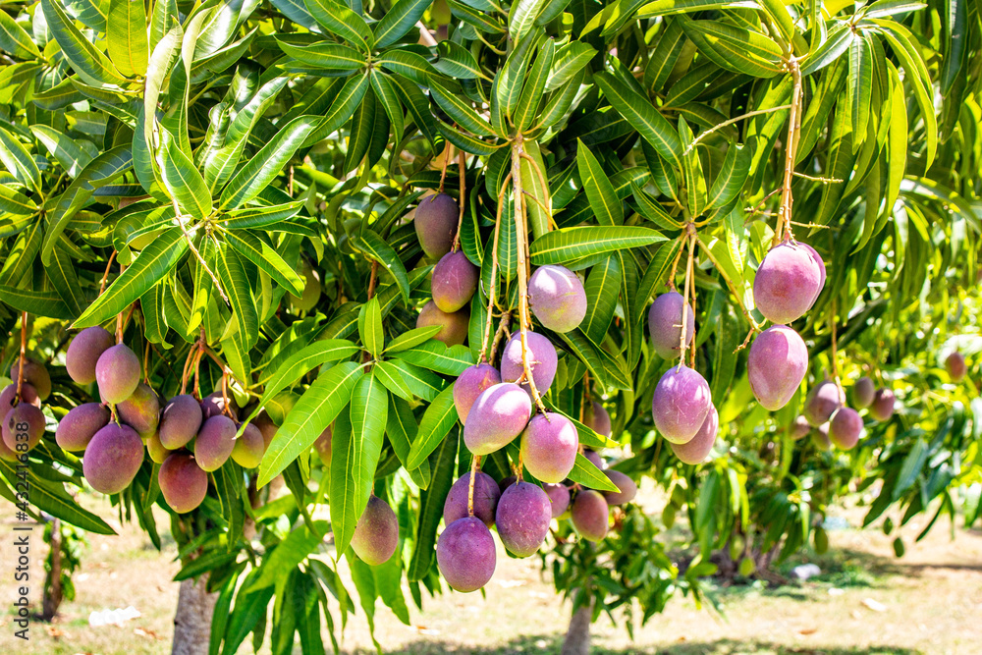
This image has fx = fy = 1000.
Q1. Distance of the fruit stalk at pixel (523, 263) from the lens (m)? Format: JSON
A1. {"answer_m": 1.26}

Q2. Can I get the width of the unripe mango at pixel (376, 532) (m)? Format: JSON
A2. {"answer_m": 0.06}

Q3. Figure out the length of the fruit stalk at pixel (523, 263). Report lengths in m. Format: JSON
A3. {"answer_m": 0.43}

